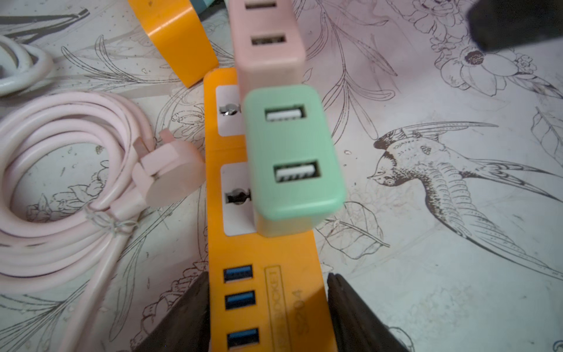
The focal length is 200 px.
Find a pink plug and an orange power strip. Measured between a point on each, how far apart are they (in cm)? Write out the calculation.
Pink plug: at (267, 57), depth ≈ 6.0 cm
Orange power strip: at (292, 253), depth ≈ 7.9 cm
Offset across the image ≈ 6.3 cm
Depth offset = 7.9 − 6.0 = 1.9 cm
Distance = √(offset across the image² + depth offset²) = √(6.3² + 1.9²) = 6.6 cm
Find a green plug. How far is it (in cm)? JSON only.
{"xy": [292, 153], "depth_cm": 5.5}
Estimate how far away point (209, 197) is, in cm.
8.4
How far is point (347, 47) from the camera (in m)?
0.180
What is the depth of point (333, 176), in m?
0.053
